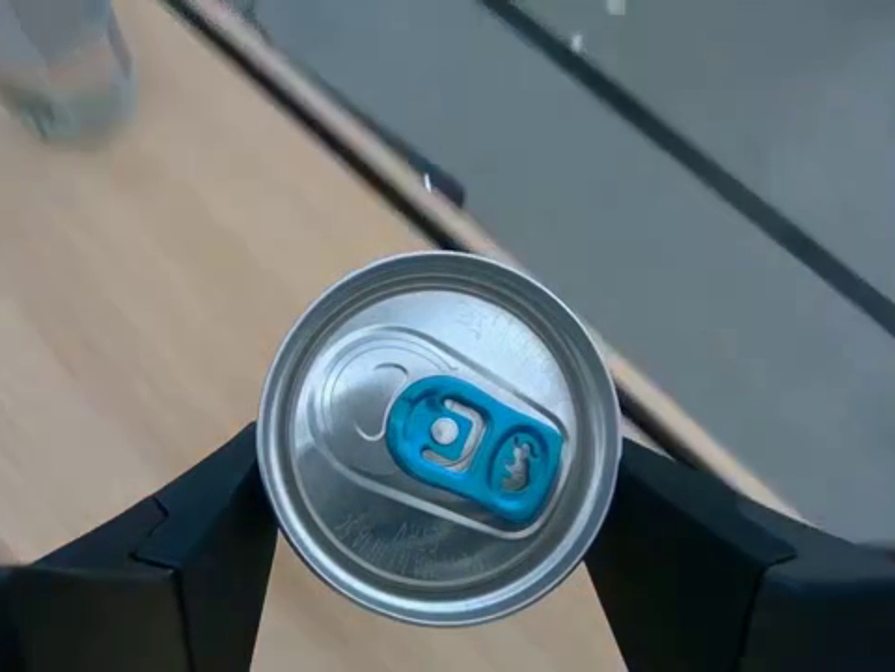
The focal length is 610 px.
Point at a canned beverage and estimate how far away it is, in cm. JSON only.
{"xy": [439, 413], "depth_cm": 8.8}
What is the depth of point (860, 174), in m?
1.43
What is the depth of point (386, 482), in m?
0.09
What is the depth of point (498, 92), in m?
1.39
